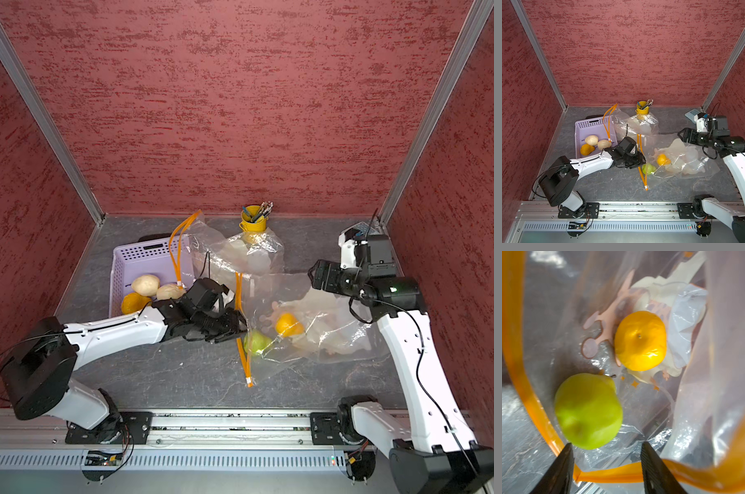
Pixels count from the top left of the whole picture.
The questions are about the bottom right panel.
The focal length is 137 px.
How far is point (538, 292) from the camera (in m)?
0.12
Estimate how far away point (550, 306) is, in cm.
13.2
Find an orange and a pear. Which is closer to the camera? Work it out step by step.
Orange: pixel (640, 340), depth ~ 17.5 cm
Pear: pixel (588, 410), depth ~ 12.8 cm
Depths: 12.8 < 17.5
Closer: pear
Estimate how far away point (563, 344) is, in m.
0.15
